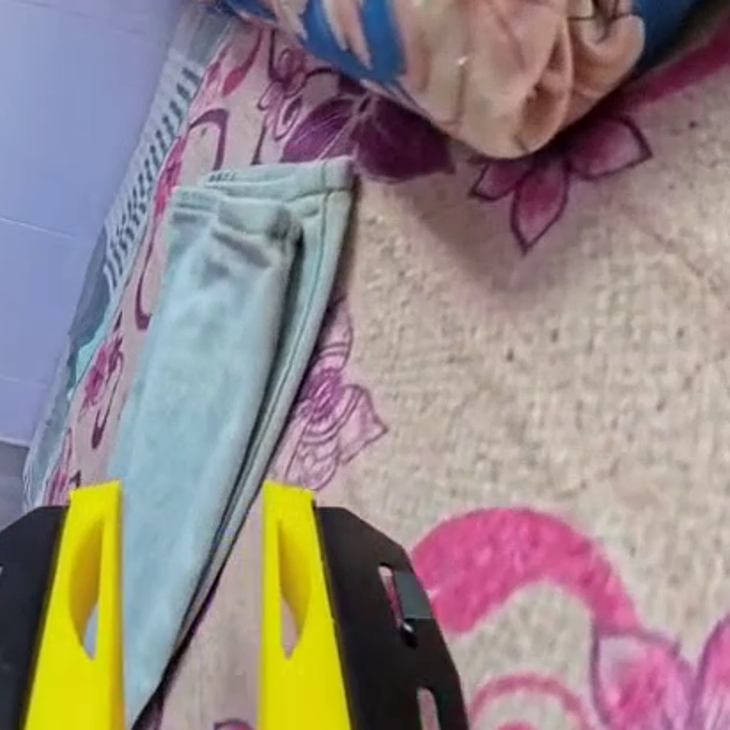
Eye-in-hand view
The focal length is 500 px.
1. Which is farther away in this picture, pixel (472, 93) or pixel (71, 333)?
pixel (71, 333)
2. Which is farther away in this picture, pixel (608, 624) or pixel (424, 89)?
pixel (424, 89)
3. Which is farther away in this picture, pixel (443, 580) or pixel (431, 209)?
pixel (431, 209)
4. Could you estimate how far pixel (29, 443) is from the camera?
153.6cm
5. Compute the norm of the vector from pixel (431, 209) to pixel (71, 333).
129.2cm
